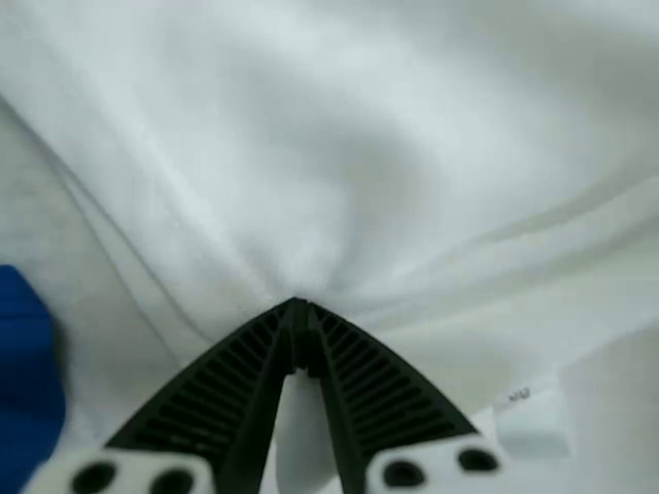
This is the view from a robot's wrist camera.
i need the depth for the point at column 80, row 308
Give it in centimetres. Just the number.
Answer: 12.2
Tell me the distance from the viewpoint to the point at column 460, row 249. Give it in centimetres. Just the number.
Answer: 11.1
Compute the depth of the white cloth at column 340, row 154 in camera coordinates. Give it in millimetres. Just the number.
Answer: 106
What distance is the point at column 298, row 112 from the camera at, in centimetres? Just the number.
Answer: 10.3
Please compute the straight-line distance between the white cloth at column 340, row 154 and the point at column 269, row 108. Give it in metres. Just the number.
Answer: 0.019
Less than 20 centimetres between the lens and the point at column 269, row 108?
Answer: Yes.
